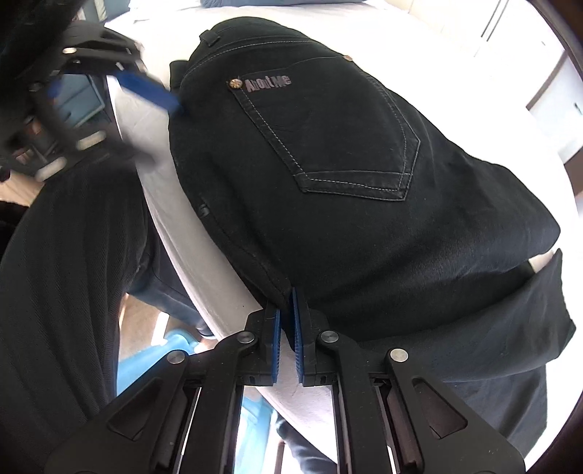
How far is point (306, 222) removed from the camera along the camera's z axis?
13.6 centimetres

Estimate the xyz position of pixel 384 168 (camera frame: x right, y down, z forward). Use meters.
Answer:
(0.073, -0.053, 0.155)

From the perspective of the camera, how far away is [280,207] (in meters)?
0.136

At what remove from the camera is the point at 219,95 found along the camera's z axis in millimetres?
139

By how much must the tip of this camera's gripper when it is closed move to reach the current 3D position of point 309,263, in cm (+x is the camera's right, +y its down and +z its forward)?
(1.1, -2.1, 0.3)

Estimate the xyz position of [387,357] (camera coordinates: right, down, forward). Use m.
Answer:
(0.035, 0.042, 0.066)

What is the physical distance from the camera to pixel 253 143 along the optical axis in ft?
0.458

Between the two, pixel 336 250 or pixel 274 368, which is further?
pixel 336 250

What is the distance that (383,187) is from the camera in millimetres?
152

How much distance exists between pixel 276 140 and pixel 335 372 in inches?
5.36

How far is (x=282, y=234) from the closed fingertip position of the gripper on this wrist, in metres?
0.039

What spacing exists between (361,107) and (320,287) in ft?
0.487

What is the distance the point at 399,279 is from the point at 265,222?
0.093 metres

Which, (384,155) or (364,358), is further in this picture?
(384,155)

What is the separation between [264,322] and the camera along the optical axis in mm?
90

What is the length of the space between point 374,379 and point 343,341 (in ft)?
0.065

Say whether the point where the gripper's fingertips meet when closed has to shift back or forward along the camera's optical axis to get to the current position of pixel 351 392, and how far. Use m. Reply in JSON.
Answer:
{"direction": "back", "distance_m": 0.078}

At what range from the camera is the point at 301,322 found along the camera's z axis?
8.8 centimetres

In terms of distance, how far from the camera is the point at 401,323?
13.0 cm

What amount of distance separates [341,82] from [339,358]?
0.200 meters

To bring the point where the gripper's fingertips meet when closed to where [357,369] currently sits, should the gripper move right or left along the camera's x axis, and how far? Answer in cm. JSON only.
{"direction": "right", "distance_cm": 2.1}

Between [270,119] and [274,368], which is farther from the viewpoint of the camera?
[270,119]

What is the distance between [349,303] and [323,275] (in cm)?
2.4

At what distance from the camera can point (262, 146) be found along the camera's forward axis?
14.0 centimetres

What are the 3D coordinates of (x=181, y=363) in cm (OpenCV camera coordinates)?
(-3.5, 4.1, 5.9)
